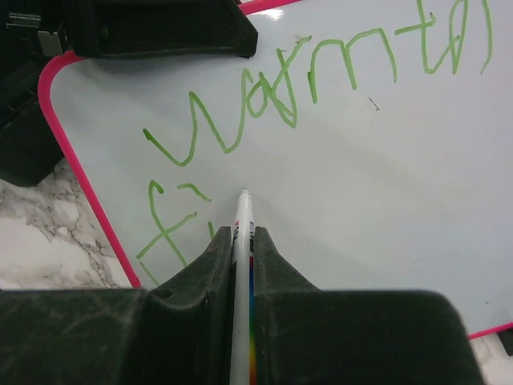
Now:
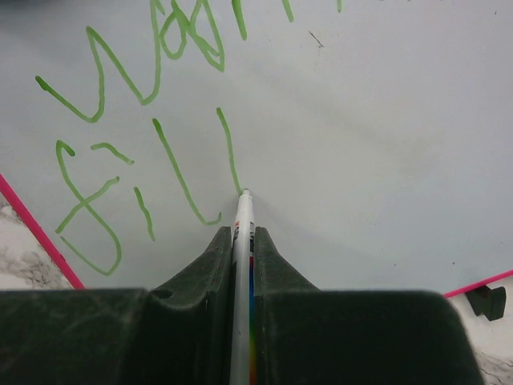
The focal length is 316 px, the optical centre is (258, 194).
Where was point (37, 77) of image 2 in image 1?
[144, 129]
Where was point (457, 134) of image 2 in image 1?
[492, 185]
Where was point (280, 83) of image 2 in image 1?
[340, 138]
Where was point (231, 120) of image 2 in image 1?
[296, 168]
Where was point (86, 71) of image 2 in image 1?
[184, 125]
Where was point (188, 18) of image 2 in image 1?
[271, 86]
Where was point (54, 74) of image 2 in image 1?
[157, 127]
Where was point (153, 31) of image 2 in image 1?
[241, 95]
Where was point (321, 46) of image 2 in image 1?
[377, 109]
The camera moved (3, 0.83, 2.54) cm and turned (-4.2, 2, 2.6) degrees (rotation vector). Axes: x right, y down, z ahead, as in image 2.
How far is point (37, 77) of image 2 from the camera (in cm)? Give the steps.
Same point in image 1: (144, 129)
Lens distortion: small
Without the rotation = (144, 129) rotated by (4.2, -2, -2.6) degrees = (126, 109)
Disparity in x = 126 - 37 = 89 px
Pixels from centre = 126 - 258 = -132 px
Depth = (focal length * move right - pixels from centre * move ahead) / disparity = (316 * 3 - (-132) * 2.54) / 89 = (948 - (-335.28)) / 89 = 1283.28 / 89 = 14.4 cm
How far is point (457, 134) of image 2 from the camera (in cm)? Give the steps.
Same point in image 1: (492, 185)
Lens distortion: small
Without the rotation = (492, 185) rotated by (4.2, -2, -2.6) degrees = (476, 152)
Disparity in x = 476 - 457 = 19 px
Pixels from centre = 476 - 258 = 218 px
Depth = (focal length * move right - pixels from centre * move ahead) / disparity = (316 * 3 - 218 * 2.54) / 19 = (948 - 553.72) / 19 = 394.28 / 19 = 20.8 cm
